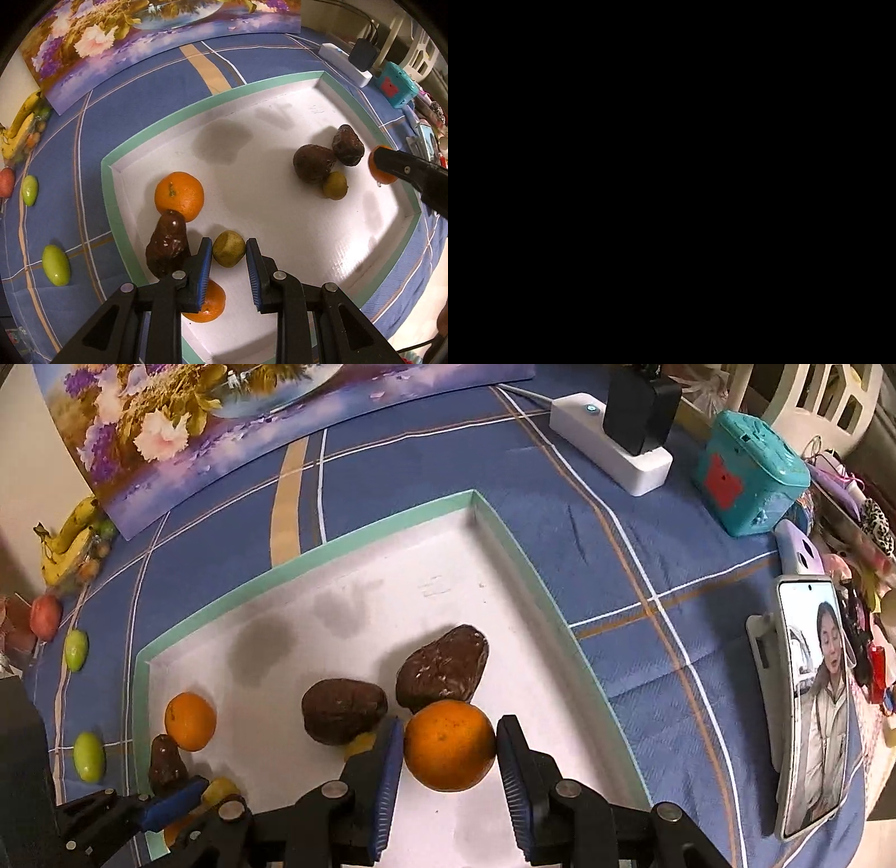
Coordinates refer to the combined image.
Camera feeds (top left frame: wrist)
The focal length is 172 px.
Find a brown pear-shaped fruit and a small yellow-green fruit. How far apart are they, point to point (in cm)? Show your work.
Brown pear-shaped fruit: at (167, 249), depth ≈ 10.0 cm
Small yellow-green fruit: at (228, 251), depth ≈ 11.3 cm
Offset across the image ≈ 3.8 cm
Depth offset = 11.3 − 10.0 = 1.3 cm
Distance = √(offset across the image² + depth offset²) = √(3.8² + 1.3²) = 4.0 cm
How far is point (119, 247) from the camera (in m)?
0.107
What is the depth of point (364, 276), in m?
0.117
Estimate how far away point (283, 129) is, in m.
0.160
